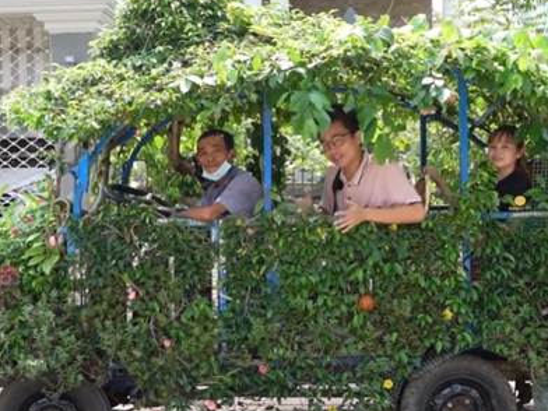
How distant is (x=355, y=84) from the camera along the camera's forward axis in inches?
168

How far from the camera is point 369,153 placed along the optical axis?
4.57 meters

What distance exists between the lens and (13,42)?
33.4 ft

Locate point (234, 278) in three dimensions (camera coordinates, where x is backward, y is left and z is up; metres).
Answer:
(-4.45, 0.20, -0.36)

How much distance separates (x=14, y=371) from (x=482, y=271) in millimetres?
2349

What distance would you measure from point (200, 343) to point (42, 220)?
1009 millimetres

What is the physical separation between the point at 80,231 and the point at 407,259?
5.31 ft

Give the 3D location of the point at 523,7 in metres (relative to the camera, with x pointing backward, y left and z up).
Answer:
(-9.37, -2.56, 2.03)

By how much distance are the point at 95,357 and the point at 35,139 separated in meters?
6.04

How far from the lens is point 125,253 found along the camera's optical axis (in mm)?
4390

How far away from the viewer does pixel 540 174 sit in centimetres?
473

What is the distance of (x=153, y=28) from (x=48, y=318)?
5.10 ft

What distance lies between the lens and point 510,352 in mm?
4505

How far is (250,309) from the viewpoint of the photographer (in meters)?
4.47

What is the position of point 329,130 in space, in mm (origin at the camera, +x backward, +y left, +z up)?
(-4687, -285, 386)

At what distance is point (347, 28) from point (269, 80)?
0.44 m

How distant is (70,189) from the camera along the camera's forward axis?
4.50 meters

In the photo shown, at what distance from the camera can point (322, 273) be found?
441 centimetres
